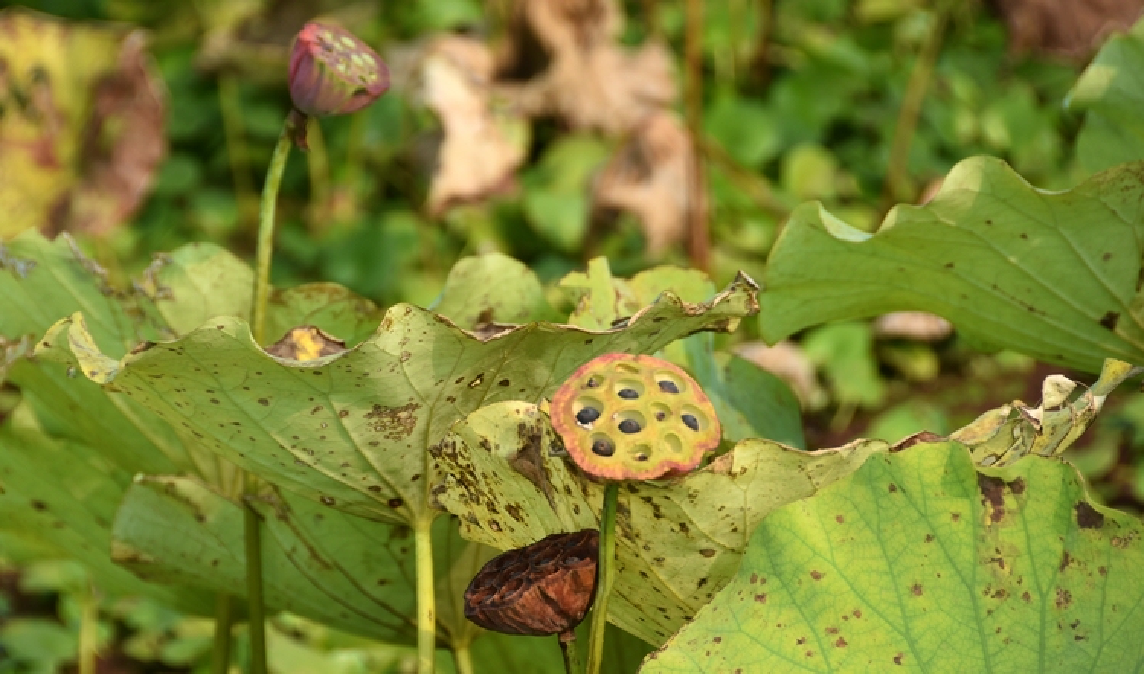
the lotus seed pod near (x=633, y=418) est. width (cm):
10
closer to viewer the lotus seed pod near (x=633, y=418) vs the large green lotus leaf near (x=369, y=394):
lotus seed pod
